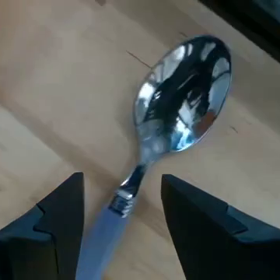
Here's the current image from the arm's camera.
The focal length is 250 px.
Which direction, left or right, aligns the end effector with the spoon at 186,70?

Right.

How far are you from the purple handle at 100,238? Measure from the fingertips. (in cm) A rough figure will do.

Roughly 3 centimetres.

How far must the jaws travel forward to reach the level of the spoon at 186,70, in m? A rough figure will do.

Roughly 0.01 metres.

